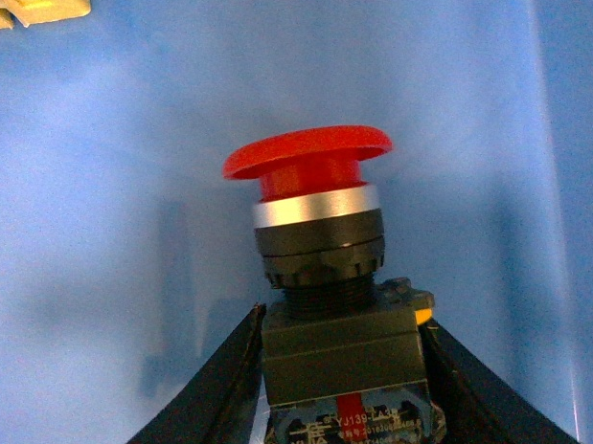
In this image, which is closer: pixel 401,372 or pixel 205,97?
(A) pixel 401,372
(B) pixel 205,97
(A)
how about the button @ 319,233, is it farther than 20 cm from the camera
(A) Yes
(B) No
(B)
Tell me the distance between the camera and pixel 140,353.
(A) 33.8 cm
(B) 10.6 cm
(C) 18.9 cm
(B)
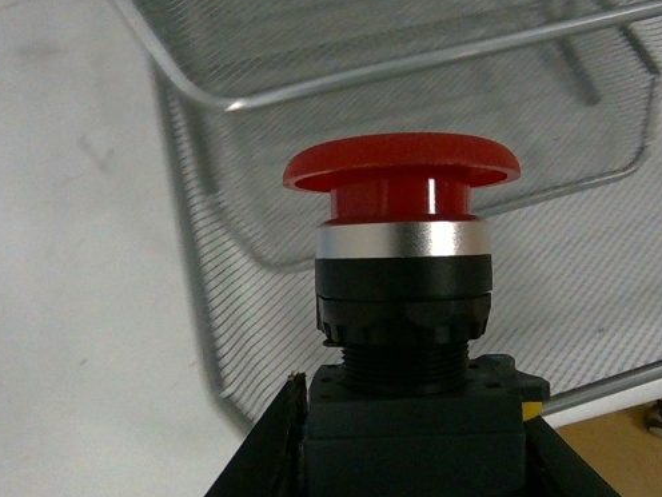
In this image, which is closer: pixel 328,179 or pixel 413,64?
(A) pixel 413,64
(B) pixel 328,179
(B)
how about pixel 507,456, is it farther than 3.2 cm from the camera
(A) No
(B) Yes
(B)
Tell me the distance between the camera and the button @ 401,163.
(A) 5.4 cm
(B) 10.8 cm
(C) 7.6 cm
(C)
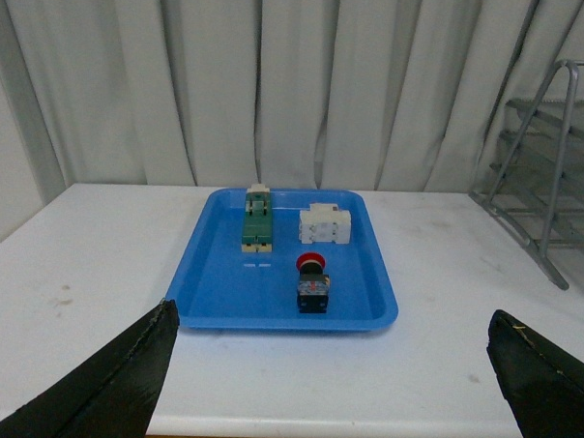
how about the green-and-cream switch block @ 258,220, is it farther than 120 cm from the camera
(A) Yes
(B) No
(B)
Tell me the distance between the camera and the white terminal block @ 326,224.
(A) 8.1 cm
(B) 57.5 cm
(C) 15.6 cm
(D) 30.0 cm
(B)
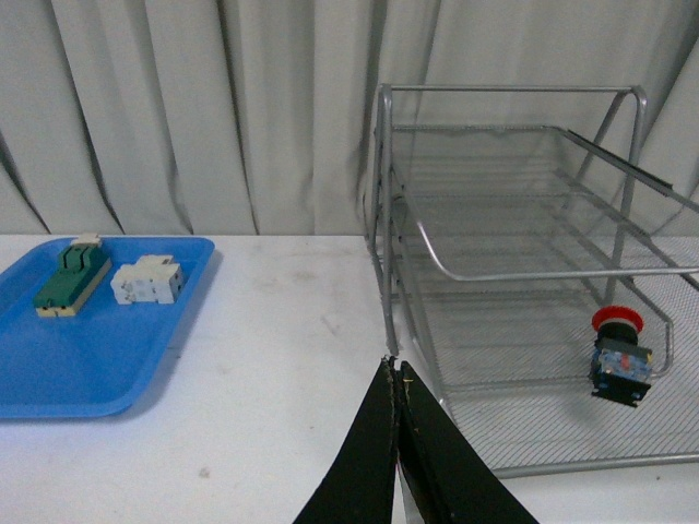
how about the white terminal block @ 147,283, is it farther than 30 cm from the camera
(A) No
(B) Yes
(B)
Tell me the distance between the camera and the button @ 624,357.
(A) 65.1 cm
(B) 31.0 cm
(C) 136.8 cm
(B)
